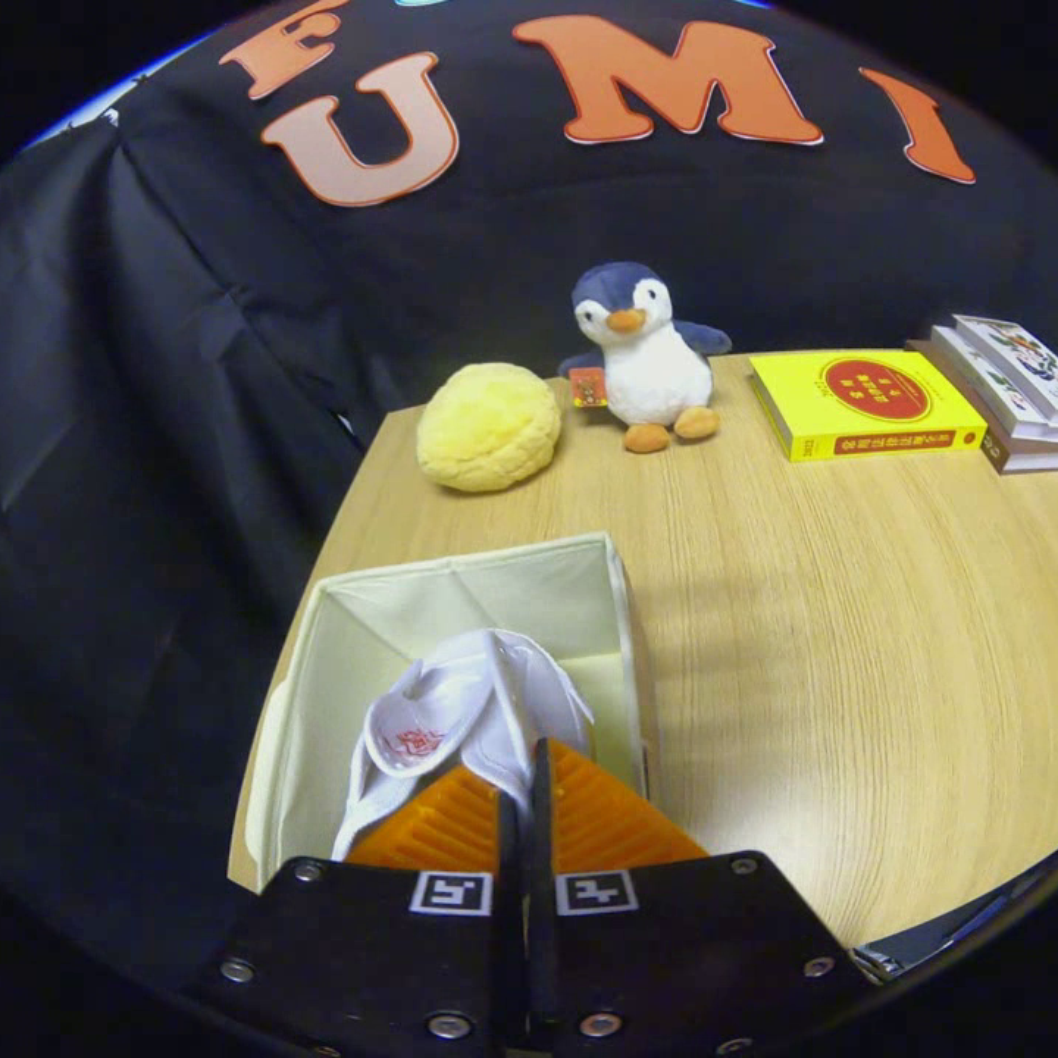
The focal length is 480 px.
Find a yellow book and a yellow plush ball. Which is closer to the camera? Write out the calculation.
Yellow book: pixel (855, 401), depth ≈ 40.6 cm
Yellow plush ball: pixel (490, 416), depth ≈ 45.2 cm
Comparison: 40.6 < 45.2
Answer: yellow book
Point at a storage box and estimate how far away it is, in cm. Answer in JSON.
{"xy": [542, 589], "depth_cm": 26.7}
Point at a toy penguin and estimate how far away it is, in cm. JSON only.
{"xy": [654, 354], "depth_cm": 43.3}
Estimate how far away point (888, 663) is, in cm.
27.7
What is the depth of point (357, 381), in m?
0.874
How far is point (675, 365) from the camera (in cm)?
43.6
